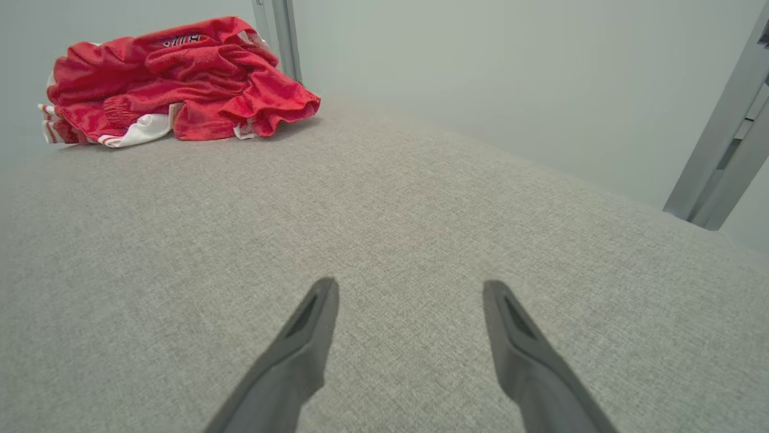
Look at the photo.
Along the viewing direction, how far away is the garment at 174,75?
The depth is 36.1 cm.
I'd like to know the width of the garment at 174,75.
Something like 10.9 cm.
